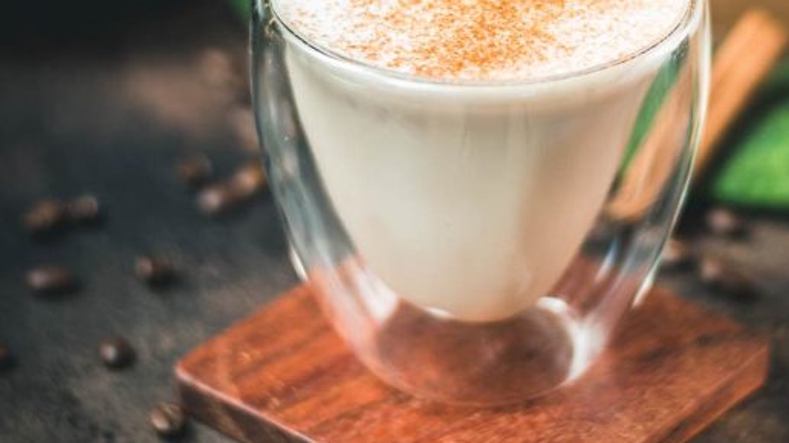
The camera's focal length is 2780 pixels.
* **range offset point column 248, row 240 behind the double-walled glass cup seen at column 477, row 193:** 0.102 m
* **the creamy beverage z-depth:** 0.545 m
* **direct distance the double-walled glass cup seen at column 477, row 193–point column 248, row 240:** 0.119 m
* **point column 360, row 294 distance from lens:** 0.607 m
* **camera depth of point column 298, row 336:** 0.609 m
